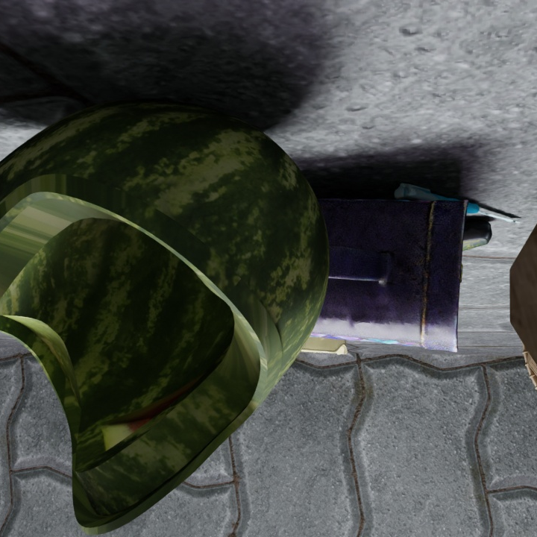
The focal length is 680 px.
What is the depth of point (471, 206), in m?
0.633
